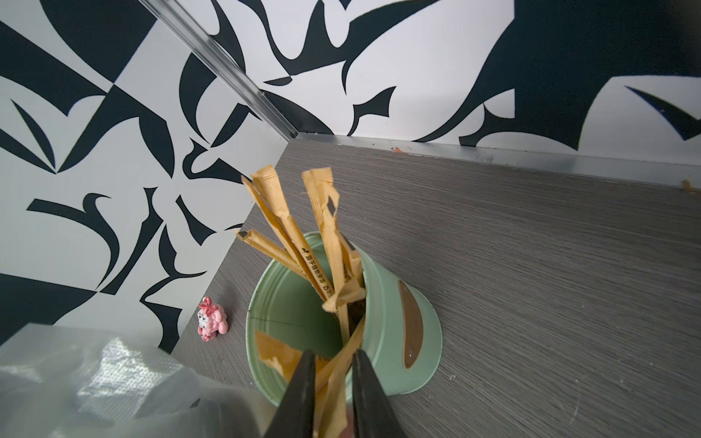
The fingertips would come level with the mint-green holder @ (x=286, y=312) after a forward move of 0.09 m.
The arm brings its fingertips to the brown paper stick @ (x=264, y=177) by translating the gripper 0.04 m left, 0.05 m up and 0.06 m forward.
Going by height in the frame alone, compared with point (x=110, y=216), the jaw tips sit lower.
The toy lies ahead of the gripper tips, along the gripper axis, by 0.25 m.
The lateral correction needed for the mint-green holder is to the left.
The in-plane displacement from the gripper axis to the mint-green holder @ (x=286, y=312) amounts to 0.05 m left and 0.07 m down.
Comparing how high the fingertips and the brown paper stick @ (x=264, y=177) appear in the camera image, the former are lower.
